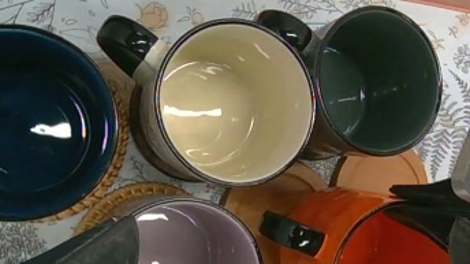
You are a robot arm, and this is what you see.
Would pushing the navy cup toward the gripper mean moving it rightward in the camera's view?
yes

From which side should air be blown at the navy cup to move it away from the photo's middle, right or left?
right

